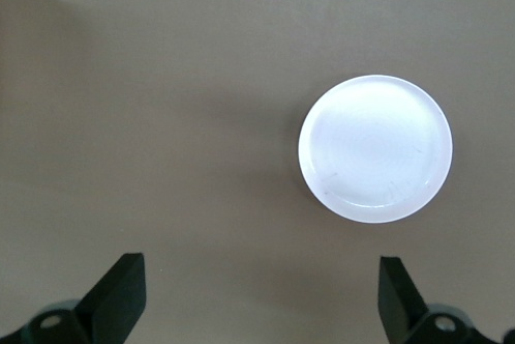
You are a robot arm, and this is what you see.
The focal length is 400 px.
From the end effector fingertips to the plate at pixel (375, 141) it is 36 centimetres.
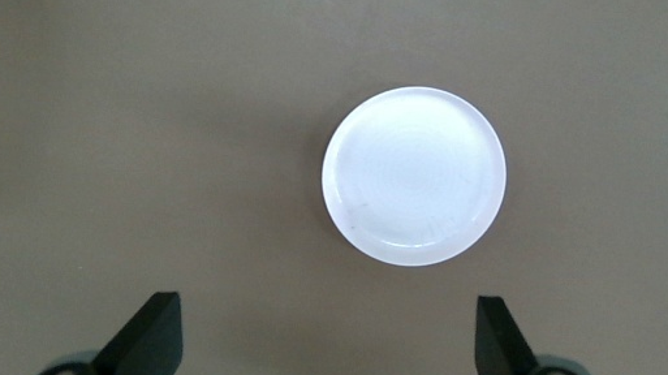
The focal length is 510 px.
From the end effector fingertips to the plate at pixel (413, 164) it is 36 centimetres.
